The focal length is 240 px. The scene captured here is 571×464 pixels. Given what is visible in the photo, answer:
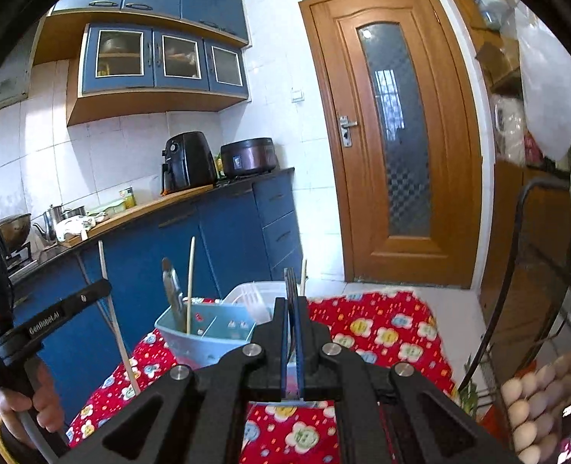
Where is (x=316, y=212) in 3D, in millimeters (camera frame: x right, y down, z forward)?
(200, -127, 1493)

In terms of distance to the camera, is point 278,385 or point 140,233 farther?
point 140,233

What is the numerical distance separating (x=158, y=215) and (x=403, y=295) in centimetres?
73.9

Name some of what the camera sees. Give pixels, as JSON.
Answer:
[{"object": "slim metal fork", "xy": [290, 285]}]

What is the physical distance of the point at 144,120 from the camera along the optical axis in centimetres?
106.1

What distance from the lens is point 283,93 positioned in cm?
129.8

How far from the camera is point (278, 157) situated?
58.21 inches

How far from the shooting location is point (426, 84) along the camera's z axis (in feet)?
2.939

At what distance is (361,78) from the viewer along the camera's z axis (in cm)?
105.6

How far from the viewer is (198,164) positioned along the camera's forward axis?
1039mm

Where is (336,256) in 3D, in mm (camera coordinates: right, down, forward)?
(338, 161, 1539)

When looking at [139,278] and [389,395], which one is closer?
[389,395]

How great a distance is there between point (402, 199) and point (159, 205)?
1190 millimetres

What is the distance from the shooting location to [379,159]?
46.80 inches

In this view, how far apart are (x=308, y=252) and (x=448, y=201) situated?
0.980m

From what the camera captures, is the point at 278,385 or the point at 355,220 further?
the point at 355,220

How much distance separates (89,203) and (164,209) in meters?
0.544

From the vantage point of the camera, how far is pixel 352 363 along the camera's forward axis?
2.76 inches
